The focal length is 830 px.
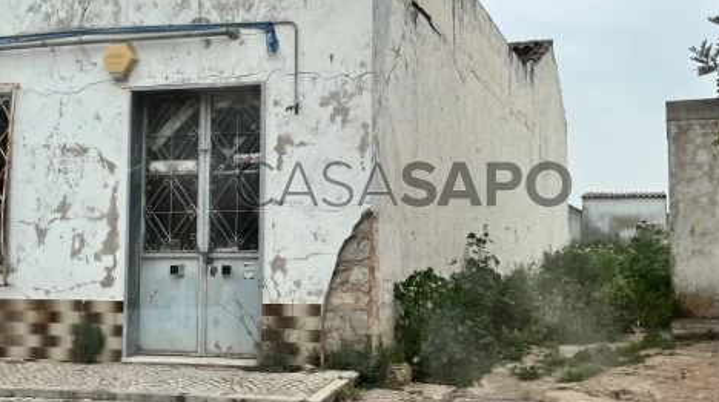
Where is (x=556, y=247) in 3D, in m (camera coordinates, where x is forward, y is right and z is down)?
(16.41, 3.97, 0.94)

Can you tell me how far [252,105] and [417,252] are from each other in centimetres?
207

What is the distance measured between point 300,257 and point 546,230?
922cm

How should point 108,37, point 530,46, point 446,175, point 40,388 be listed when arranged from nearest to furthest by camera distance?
point 40,388, point 108,37, point 446,175, point 530,46

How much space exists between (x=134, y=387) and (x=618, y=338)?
5.81 m

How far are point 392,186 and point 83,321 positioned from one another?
9.61 ft

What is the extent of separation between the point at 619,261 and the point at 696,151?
282 centimetres

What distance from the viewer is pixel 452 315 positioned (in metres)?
7.43

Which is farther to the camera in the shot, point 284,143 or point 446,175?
point 446,175

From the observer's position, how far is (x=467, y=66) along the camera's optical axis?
401 inches

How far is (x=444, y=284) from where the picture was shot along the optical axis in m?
7.82

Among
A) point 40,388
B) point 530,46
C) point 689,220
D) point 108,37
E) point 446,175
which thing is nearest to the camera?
point 40,388

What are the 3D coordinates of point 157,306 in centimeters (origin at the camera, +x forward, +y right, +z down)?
(740, -177, 92)

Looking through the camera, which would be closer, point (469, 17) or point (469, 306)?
point (469, 306)

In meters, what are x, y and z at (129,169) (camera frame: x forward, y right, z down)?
(7.29, -1.99, -0.28)

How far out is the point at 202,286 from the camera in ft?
23.8

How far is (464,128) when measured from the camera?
989 cm

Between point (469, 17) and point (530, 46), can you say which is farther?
point (530, 46)

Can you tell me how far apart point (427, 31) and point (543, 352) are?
3.51m

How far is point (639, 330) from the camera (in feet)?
33.5

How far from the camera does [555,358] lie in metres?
7.83

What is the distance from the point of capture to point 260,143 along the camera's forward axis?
708 cm

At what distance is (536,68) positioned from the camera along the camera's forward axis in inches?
587
